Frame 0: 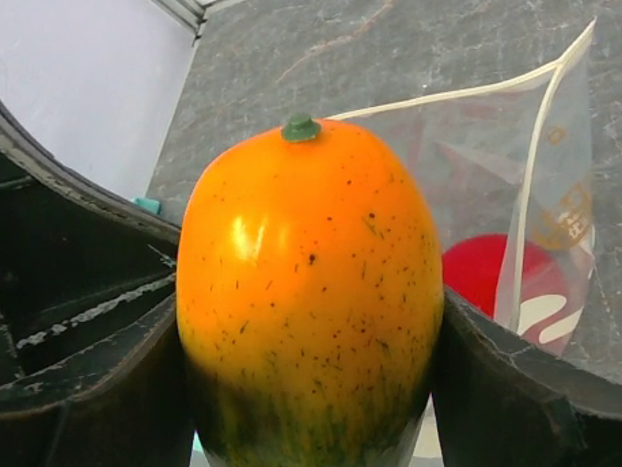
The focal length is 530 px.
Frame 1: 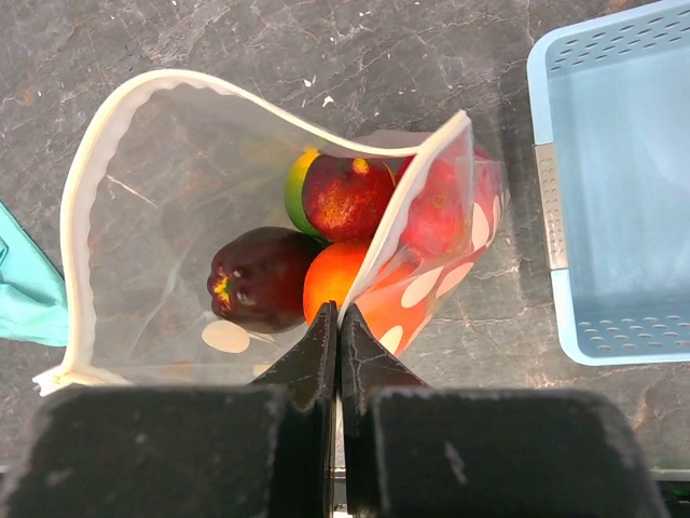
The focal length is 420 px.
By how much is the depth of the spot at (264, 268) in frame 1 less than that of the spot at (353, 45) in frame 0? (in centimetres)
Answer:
30.0
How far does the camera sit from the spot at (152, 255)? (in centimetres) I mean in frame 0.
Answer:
15.2
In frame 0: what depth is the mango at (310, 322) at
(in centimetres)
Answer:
9.1
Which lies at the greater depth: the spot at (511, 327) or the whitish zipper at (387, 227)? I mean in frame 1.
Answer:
spot at (511, 327)
